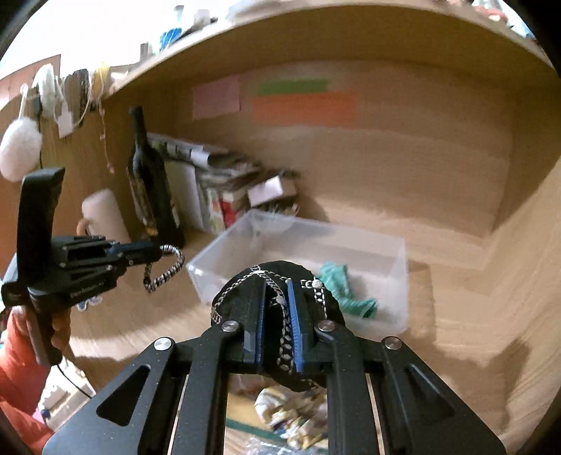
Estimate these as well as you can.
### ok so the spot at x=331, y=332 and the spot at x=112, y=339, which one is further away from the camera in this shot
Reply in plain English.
The spot at x=112, y=339 is the farther one.

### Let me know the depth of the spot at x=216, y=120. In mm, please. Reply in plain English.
That's 443 mm.

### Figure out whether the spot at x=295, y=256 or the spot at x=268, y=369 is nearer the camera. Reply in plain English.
The spot at x=268, y=369 is nearer.

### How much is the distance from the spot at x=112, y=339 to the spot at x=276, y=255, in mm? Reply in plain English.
Estimated: 316 mm.

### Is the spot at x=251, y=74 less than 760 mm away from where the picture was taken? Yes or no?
yes

